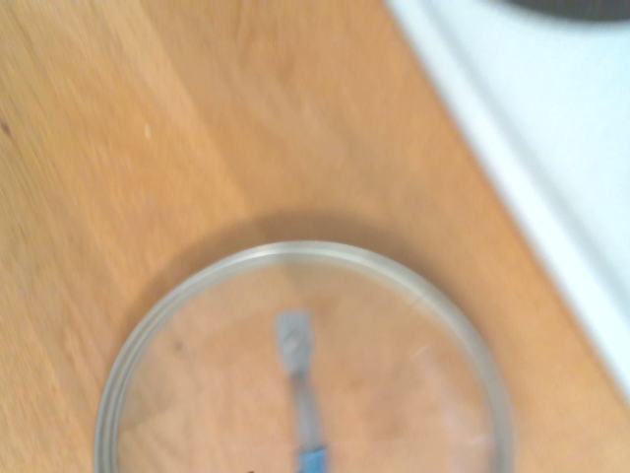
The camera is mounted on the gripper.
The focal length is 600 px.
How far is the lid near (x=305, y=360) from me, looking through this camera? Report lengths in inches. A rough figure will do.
10 inches
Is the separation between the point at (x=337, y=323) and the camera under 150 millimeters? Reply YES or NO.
NO
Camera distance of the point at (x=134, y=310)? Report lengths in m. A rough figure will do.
0.25 meters
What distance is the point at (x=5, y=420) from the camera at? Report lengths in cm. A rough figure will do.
24 centimeters
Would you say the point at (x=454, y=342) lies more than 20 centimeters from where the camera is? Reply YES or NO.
YES
